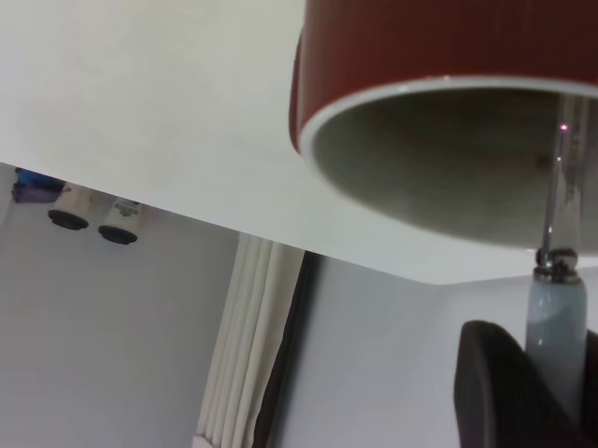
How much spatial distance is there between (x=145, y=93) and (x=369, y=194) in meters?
0.26

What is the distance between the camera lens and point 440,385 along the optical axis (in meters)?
0.67

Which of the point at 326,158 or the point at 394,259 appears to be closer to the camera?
the point at 326,158

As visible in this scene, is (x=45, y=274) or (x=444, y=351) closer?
(x=444, y=351)

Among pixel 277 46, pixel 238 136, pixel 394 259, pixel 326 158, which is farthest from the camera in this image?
pixel 394 259

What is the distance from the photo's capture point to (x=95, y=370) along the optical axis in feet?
4.41

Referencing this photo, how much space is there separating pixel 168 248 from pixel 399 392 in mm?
824

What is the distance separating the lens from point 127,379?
1.36 meters

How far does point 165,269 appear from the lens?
4.625 ft

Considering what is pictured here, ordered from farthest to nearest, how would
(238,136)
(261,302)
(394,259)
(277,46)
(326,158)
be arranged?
(261,302)
(394,259)
(238,136)
(277,46)
(326,158)

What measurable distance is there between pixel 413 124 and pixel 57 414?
4.521 ft

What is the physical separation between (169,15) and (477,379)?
0.746 ft

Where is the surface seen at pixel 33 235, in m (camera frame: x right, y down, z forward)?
(-0.635, 0.011, 1.349)

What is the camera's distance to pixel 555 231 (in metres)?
0.10

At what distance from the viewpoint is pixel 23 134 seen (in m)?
0.53

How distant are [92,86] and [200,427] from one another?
1.05 m

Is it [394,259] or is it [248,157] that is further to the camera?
[394,259]

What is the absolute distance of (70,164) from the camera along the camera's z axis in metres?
0.59

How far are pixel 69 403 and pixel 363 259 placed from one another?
934 millimetres

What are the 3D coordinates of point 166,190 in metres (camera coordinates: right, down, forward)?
(-0.146, -0.042, 0.606)

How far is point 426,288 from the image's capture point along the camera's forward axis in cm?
76.1

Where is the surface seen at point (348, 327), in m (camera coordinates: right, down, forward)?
(0.073, 0.166, 0.984)

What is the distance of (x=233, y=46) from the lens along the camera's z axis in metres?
0.28
